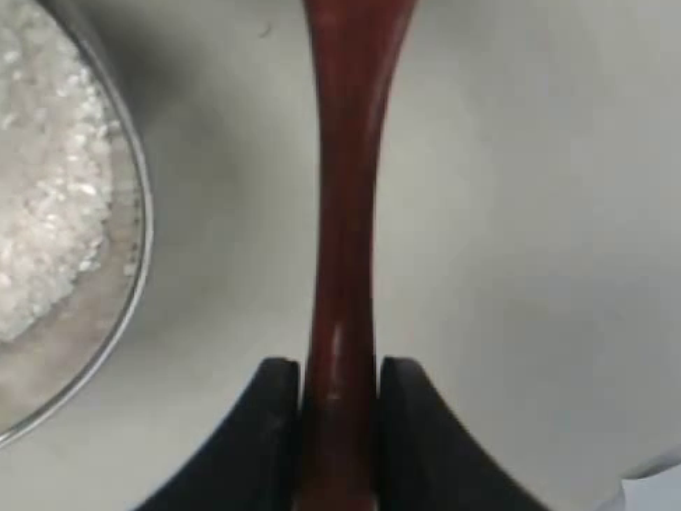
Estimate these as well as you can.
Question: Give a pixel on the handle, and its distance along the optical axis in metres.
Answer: (340, 185), 0.094 metres

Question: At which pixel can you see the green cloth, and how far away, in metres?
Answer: Not in the image

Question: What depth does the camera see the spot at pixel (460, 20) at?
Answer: ~0.209 metres

